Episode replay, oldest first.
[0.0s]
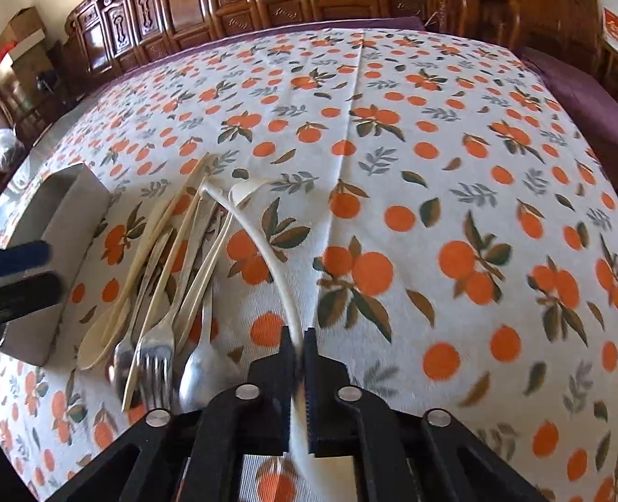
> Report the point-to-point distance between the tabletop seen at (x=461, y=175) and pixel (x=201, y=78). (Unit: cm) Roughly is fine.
43
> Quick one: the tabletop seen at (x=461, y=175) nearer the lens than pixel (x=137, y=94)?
yes
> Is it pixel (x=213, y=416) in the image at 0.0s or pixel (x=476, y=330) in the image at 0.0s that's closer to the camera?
pixel (x=213, y=416) in the image at 0.0s
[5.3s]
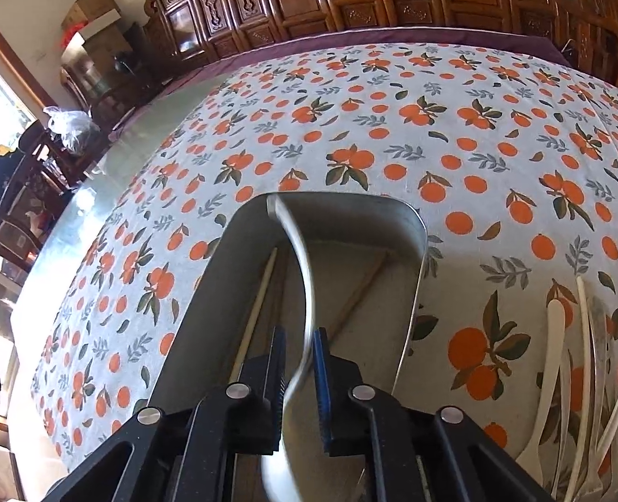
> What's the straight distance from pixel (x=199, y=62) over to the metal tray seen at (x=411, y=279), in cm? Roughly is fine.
170
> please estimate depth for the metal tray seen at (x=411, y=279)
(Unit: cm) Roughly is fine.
18
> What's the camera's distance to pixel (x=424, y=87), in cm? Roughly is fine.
30
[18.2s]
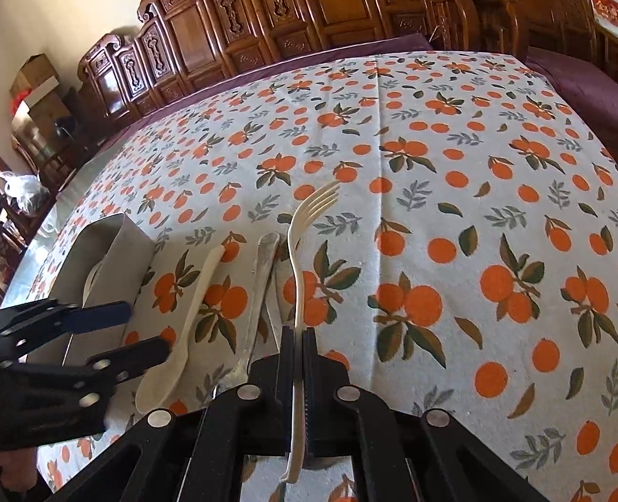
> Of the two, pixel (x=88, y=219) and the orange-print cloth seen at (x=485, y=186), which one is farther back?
pixel (x=88, y=219)
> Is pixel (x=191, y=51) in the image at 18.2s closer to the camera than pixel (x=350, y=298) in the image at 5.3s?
no
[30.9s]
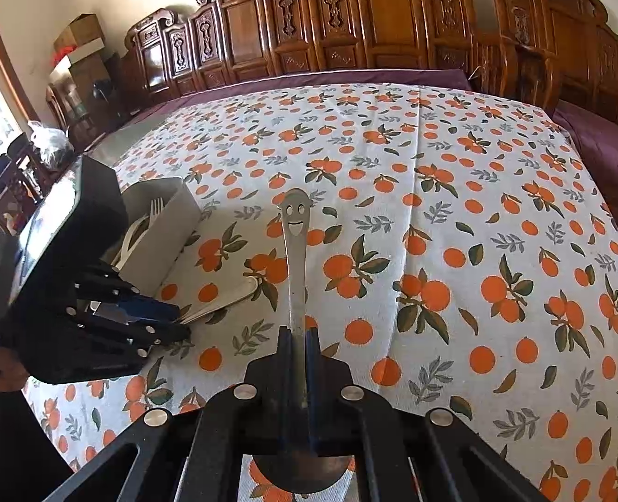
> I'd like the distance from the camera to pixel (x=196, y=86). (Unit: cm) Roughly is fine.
137
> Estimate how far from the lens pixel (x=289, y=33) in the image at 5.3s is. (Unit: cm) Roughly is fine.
101
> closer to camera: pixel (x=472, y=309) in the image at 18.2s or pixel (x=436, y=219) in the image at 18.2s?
pixel (x=472, y=309) in the image at 18.2s
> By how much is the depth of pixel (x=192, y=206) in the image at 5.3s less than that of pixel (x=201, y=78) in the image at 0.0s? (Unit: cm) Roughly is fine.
9
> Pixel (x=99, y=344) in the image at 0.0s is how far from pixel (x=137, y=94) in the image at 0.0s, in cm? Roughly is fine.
55
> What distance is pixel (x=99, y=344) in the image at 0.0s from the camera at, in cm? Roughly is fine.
15
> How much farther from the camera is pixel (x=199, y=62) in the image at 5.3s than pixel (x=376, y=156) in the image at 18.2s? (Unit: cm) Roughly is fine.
101
